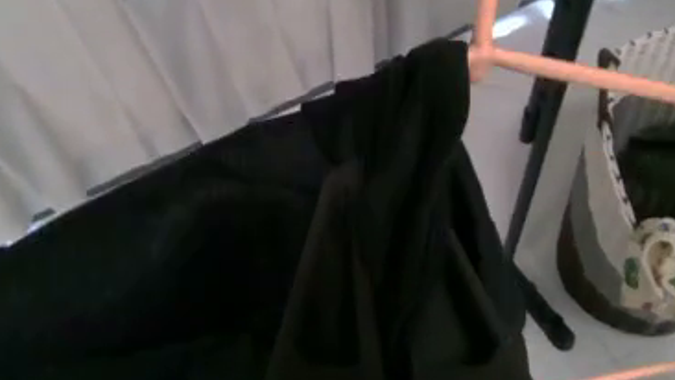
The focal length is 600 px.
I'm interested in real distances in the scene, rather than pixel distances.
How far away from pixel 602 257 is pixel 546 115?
28.1 cm

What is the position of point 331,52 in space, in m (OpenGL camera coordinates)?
(-0.016, 0.345, -1.515)

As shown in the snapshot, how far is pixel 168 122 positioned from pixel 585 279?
979 millimetres

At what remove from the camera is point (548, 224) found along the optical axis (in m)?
1.336

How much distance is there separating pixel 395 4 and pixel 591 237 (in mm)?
714

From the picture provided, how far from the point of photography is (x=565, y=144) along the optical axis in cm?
145.0

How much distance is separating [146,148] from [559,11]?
1051 millimetres

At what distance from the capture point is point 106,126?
1.392 meters

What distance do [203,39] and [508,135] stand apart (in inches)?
29.81

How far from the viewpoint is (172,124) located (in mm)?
1444

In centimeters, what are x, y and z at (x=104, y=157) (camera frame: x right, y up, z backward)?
(-56.2, 7.7, -142.9)

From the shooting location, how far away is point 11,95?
1.216 metres

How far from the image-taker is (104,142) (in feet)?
4.636

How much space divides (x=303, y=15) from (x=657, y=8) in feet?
3.288

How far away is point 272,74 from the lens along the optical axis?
4.918 ft

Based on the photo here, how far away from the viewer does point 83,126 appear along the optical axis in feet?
4.483

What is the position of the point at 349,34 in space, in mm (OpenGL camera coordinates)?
(29, 377, -1460)

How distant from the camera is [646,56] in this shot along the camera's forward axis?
3.428 ft
